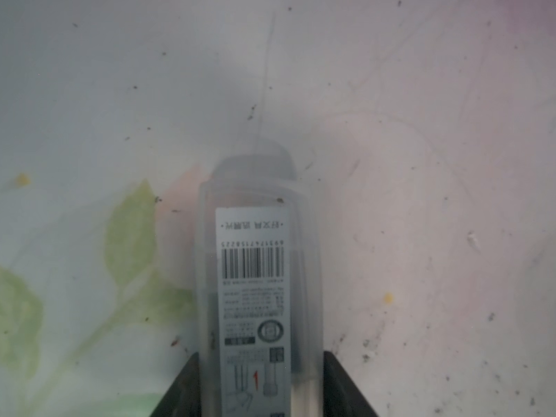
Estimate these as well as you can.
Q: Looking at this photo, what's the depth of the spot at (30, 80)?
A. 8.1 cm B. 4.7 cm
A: A
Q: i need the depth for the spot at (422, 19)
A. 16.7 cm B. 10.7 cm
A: B
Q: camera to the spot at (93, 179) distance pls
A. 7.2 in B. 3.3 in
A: B
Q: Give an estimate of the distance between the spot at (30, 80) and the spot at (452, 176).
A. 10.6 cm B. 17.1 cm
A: B
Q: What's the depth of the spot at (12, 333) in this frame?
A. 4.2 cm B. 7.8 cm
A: B
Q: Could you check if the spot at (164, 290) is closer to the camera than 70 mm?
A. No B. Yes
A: A
